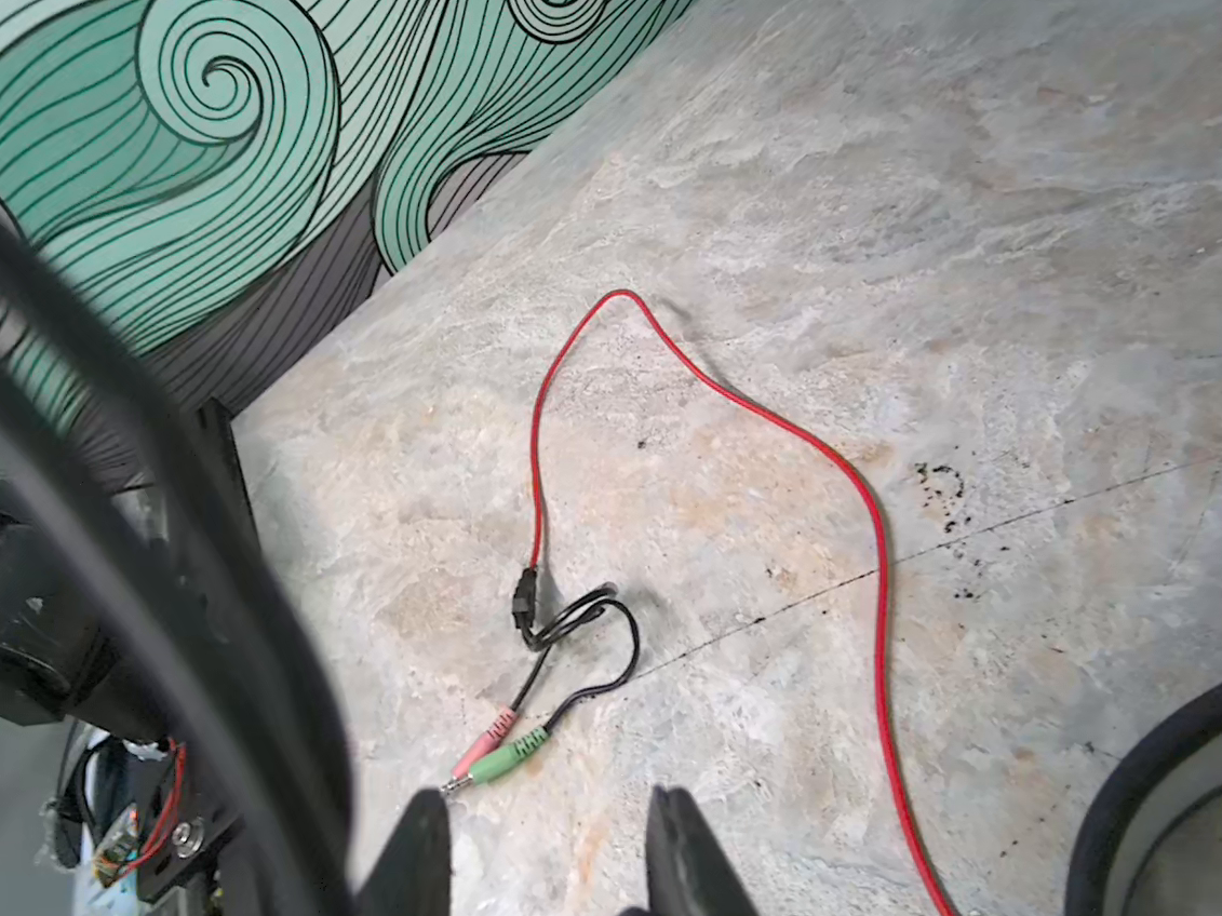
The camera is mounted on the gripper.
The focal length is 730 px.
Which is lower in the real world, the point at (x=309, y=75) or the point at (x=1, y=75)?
the point at (x=309, y=75)
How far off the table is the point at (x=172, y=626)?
approximately 24.3 cm
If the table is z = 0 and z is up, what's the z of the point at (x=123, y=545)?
approximately 24.8 cm
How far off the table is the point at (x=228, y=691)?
approximately 23.7 cm
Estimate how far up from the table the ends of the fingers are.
approximately 17.9 cm
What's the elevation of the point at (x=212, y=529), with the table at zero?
approximately 24.0 cm
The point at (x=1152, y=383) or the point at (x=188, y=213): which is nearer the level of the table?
the point at (x=1152, y=383)
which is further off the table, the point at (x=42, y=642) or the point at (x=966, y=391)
the point at (x=42, y=642)
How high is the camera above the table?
approximately 26.8 cm
